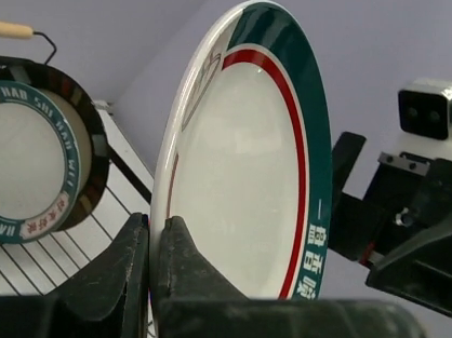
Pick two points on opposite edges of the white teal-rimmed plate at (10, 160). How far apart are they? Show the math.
Real size ≈ 19.8 cm
Opposite edges: (9, 81), (9, 242)
Size in pixels = 242 − 81 = 161 px
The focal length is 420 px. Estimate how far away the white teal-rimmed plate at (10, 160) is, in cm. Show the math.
Depth = focal length × real size ÷ size in pixels = 420 × 19.8 ÷ 161 = 51.7 cm
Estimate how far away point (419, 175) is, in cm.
33.0
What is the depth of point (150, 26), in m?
0.909
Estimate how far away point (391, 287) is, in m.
0.259
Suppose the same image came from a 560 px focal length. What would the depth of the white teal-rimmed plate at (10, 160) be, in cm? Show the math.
Depth = focal length × real size ÷ size in pixels = 560 × 19.8 ÷ 161 = 68.9 cm
